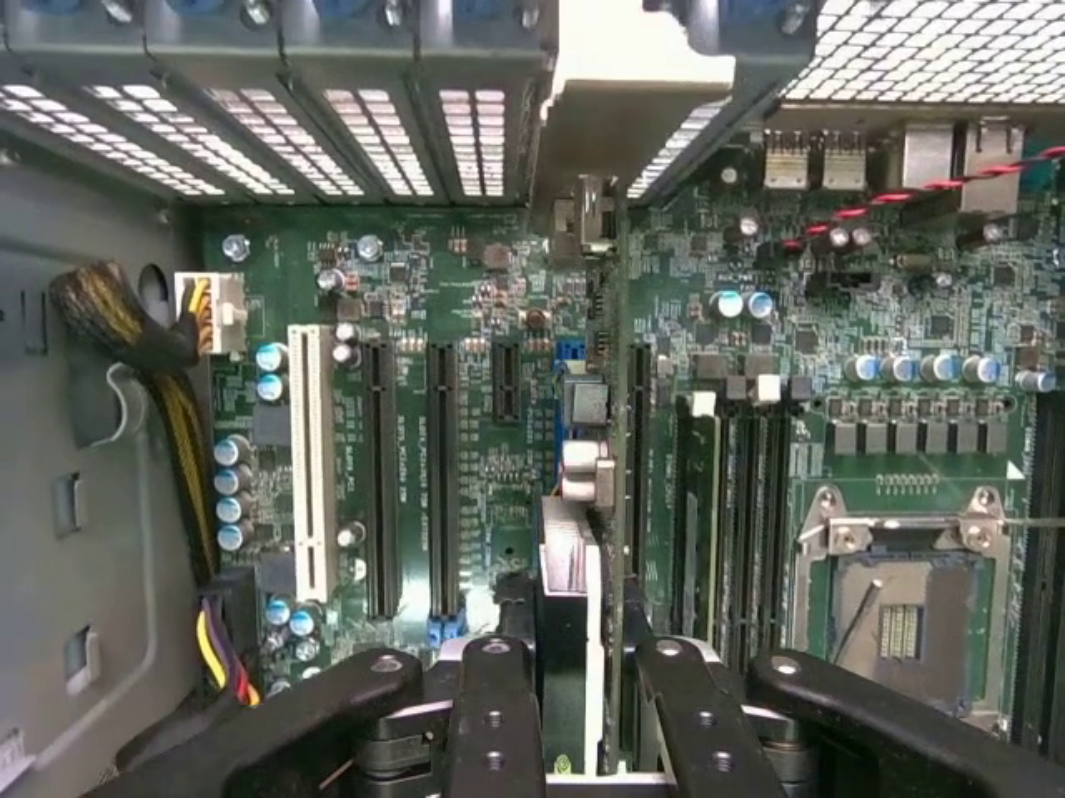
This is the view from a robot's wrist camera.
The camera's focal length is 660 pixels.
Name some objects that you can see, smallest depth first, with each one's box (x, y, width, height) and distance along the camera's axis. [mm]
black yellow cable bundle: [50, 263, 168, 322]; 140 mm
white expansion slot: [288, 324, 51, 278]; 197 mm
black expansion slot: [491, 341, 30, 83]; 204 mm
black expansion slot: [426, 342, 35, 275]; 206 mm
black expansion slot: [626, 344, 26, 241]; 207 mm
black expansion slot: [364, 341, 35, 277]; 209 mm
black expansion slot: [754, 406, 38, 247]; 213 mm
black expansion slot: [727, 412, 35, 260]; 215 mm
green motherboard: [205, 188, 855, 544]; 219 mm

